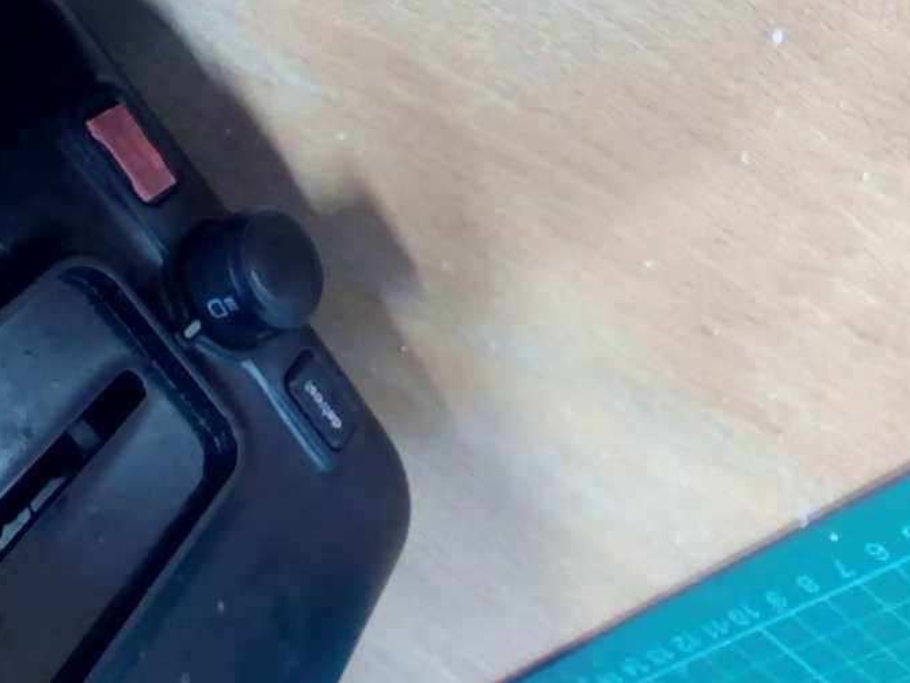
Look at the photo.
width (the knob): 0.04 meters
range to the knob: 0.26 meters
